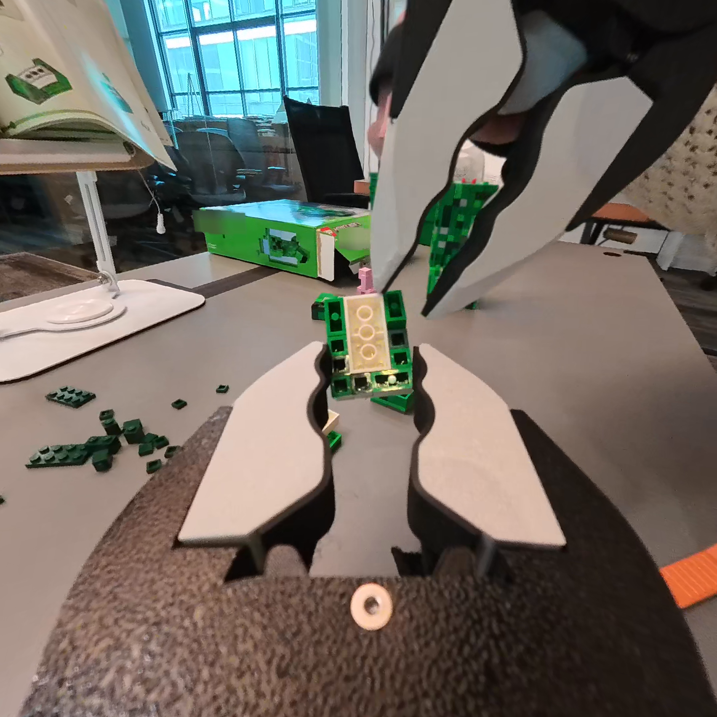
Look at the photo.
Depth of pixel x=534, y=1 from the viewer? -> 0.104 m
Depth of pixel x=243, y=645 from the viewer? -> 0.044 m
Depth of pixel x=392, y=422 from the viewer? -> 0.255 m
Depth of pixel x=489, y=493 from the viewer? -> 0.069 m
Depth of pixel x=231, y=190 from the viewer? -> 3.512 m
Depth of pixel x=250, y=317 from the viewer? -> 0.416 m
